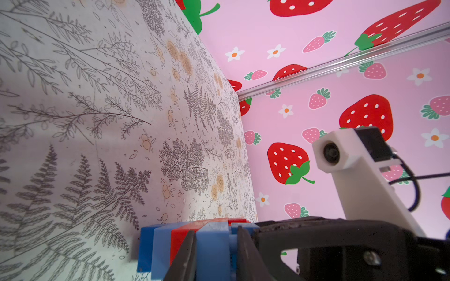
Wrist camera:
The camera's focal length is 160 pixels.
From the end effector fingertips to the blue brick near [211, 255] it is 0.018m.
